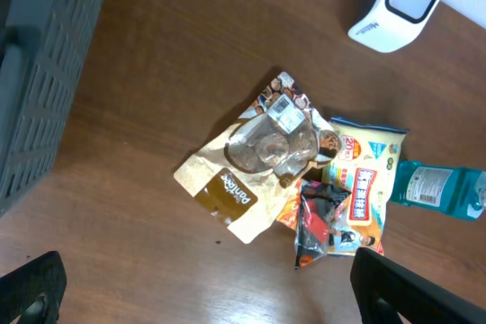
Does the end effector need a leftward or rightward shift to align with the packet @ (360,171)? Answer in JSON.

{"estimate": "right"}

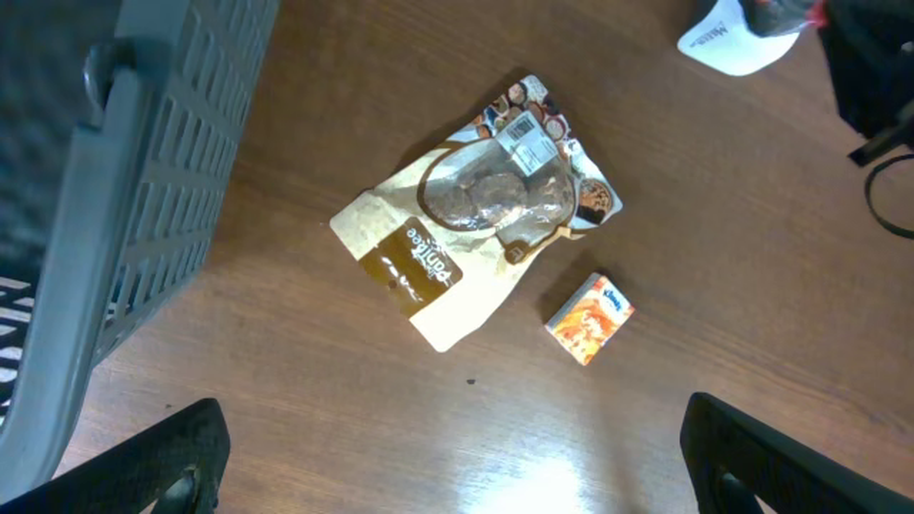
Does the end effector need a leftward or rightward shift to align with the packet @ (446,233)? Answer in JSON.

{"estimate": "left"}

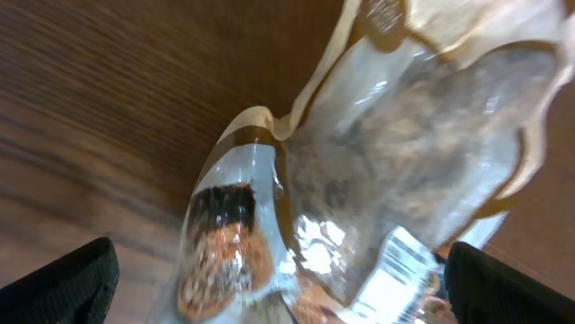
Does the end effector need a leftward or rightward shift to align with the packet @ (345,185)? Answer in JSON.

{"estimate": "right"}

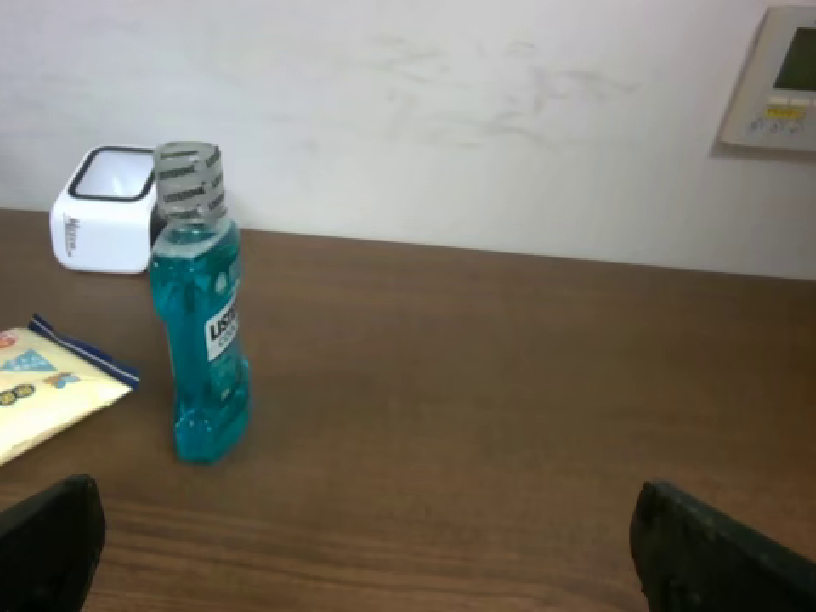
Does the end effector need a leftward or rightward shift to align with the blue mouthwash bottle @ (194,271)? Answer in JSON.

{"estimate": "left"}

